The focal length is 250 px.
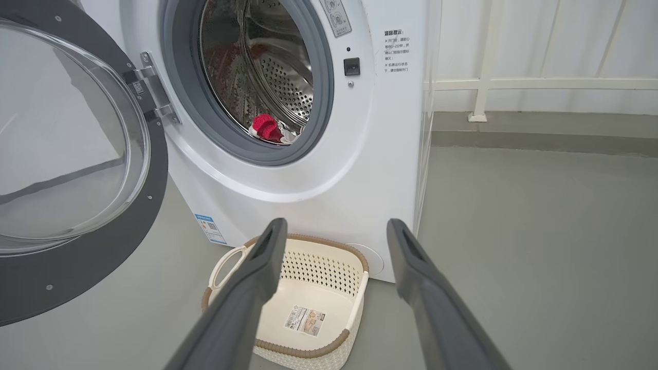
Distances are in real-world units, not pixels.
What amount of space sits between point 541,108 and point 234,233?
4.581 ft

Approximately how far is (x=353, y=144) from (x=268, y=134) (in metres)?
0.24

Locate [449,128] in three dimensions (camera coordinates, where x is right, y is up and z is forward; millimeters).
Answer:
(541, 343, 1123)

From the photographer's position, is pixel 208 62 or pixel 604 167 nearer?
pixel 208 62

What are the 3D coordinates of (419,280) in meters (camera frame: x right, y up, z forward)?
(0.028, -0.023, 0.078)

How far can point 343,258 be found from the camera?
55.5 centimetres

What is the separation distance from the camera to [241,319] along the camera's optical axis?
0.210 feet

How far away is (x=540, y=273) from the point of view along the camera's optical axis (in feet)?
1.89

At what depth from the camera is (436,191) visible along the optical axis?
88.9 cm

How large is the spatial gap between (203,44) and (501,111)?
128.0 centimetres

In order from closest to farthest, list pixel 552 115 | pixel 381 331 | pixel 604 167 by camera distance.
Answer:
pixel 381 331 → pixel 604 167 → pixel 552 115

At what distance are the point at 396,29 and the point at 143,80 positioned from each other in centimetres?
46.0

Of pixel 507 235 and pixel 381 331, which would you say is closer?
pixel 381 331

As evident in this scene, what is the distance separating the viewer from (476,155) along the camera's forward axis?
3.430 feet

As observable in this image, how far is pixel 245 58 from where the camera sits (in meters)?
0.72

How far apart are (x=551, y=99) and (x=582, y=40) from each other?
245mm

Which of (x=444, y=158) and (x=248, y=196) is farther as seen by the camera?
(x=444, y=158)

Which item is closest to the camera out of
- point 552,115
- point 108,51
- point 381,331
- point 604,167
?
point 108,51

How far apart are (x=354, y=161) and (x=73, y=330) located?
858 mm

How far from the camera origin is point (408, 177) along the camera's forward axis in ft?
1.34

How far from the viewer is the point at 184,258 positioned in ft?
2.64

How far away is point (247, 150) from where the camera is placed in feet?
1.79

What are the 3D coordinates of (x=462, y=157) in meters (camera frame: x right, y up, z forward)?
(0.564, 0.199, 1.055)
